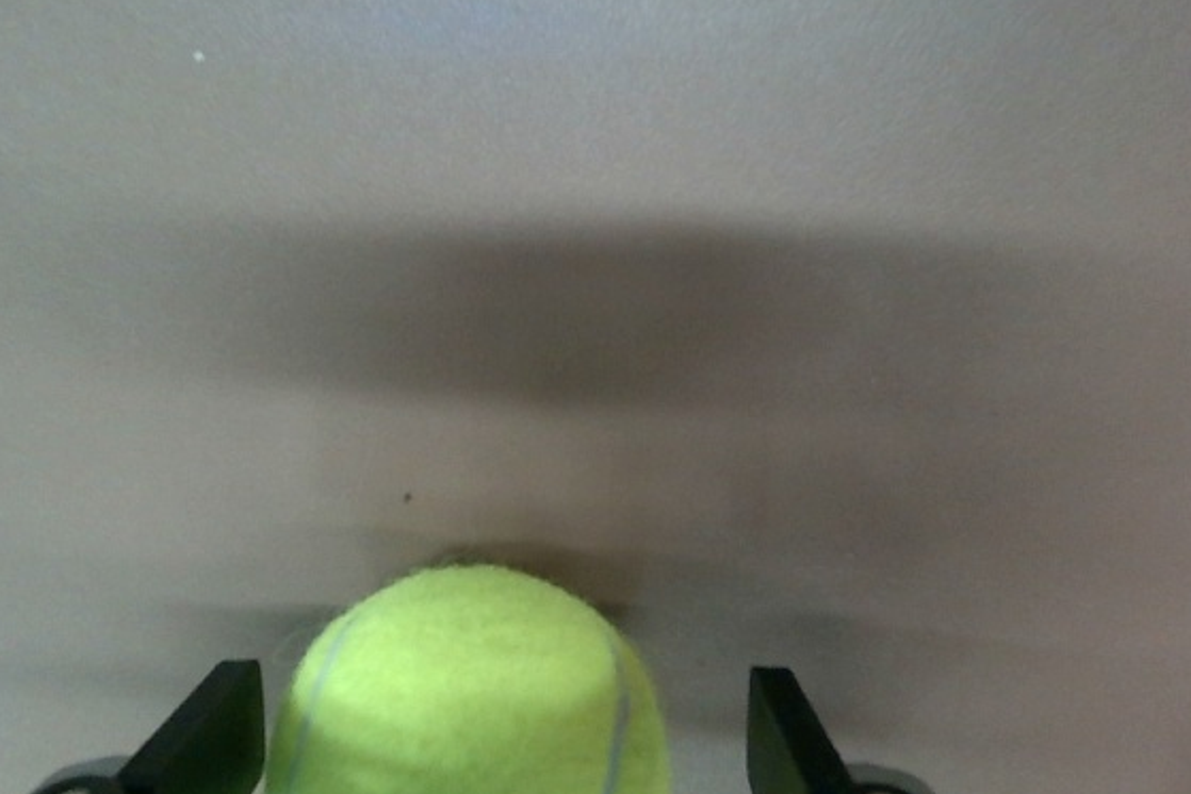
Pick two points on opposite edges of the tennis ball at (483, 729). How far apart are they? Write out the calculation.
Actual span ~ 6.4 cm
Endpoints: (275, 729), (663, 729)
Apparent span = 663 - 275 = 388 px
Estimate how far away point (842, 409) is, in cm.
14.6
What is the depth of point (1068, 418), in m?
0.144
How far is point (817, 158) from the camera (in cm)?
13.1
